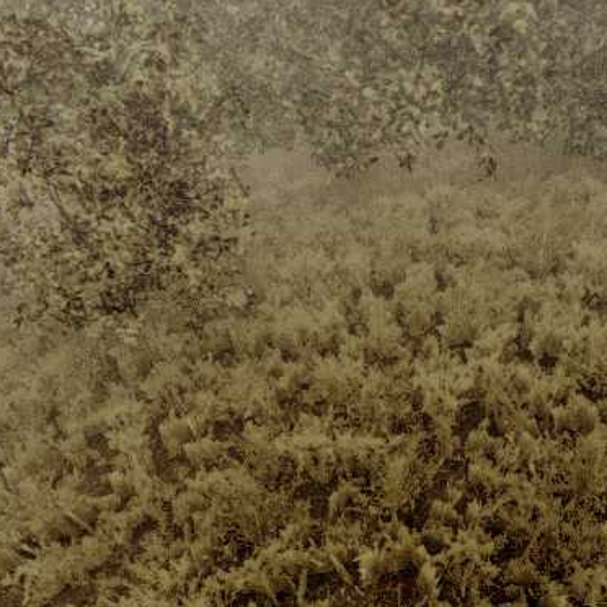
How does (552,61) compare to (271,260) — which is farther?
(552,61)

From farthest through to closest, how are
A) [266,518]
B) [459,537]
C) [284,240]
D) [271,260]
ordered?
[284,240] > [271,260] > [266,518] > [459,537]

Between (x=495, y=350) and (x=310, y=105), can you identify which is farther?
(x=310, y=105)

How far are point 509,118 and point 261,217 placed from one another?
4.14 meters

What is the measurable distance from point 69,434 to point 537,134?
7.95 meters

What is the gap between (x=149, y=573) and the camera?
384 cm

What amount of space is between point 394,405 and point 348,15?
545cm

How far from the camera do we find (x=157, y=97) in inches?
223

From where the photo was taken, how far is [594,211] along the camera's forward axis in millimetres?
6904

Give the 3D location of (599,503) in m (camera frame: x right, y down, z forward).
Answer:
(2.20, 1.48, 3.72)

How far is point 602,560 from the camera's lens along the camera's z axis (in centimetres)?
365

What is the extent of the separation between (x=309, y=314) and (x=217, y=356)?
126 centimetres

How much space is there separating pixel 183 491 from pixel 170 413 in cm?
86

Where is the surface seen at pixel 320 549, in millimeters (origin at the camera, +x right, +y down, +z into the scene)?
(136, 1813, 3821)

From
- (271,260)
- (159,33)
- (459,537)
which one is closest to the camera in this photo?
(459,537)

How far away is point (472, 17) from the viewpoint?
632 centimetres

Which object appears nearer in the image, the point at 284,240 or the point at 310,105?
the point at 310,105

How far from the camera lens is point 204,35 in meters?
6.78

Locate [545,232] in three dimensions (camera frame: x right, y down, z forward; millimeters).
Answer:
(3141, -914, 6580)

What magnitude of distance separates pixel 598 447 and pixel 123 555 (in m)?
3.88

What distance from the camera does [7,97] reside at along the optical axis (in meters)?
3.94

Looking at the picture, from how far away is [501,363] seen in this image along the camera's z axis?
538 centimetres

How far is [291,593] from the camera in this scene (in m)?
3.88
